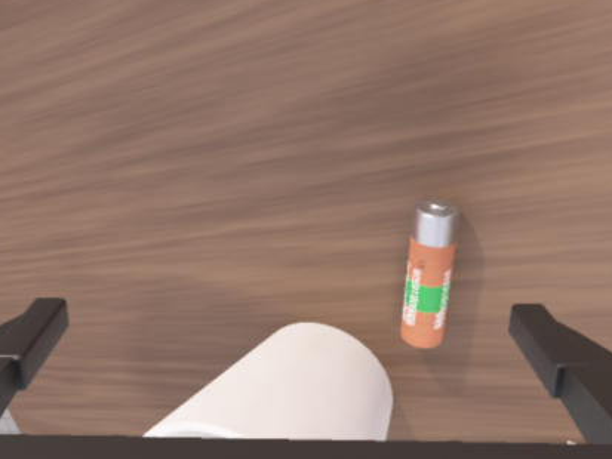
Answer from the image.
If I'm looking through this camera, how far away is the battery at (428, 271)? Roughly is fine. Say it as you would aloud.
eight inches
Quick one: the cup at (292, 391) nearer the lens than the surface at (153, 203)? Yes or no?
yes
How far does the cup at (292, 391) sit from the battery at (428, 271)? Roughly is fine. Say it as you would aloud.
two inches
Now find how far the surface at (323, 287) is from the surface at (104, 279). Roughly is fine. Say it as you would aloud.
four inches
